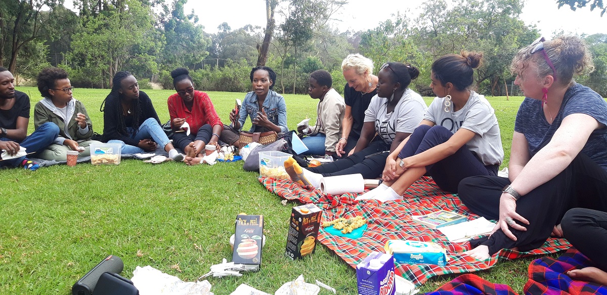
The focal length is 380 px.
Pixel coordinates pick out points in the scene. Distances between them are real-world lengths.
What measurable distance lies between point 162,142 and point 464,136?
145 inches

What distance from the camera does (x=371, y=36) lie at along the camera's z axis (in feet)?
95.6

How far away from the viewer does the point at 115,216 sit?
9.18ft

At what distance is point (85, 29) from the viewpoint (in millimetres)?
23219

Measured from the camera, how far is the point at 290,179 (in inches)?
150

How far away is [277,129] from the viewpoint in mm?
5156

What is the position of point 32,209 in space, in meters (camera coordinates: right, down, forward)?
(-2.08, 0.47, 2.90)

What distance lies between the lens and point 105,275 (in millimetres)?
1645

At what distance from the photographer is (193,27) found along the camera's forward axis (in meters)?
37.2

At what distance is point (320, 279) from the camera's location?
6.61 ft

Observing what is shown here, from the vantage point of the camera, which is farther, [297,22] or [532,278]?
[297,22]

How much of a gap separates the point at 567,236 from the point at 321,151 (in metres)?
3.37

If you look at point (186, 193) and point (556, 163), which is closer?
point (556, 163)

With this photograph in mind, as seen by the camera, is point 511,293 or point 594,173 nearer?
point 511,293

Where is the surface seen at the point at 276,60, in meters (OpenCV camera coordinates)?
(-1.94, -6.22, 27.11)

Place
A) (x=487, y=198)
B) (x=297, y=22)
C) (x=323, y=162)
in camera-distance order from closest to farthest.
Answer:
(x=487, y=198) < (x=323, y=162) < (x=297, y=22)

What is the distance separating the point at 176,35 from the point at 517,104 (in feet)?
103

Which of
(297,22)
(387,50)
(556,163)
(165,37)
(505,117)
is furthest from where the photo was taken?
(165,37)

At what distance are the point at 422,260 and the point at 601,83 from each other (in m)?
28.8

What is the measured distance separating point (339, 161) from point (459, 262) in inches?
78.9

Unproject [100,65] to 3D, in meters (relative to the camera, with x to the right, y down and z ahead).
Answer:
(-12.85, -5.19, 23.98)

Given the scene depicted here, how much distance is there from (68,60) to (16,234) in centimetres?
2771

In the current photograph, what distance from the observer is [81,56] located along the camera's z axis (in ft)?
82.0
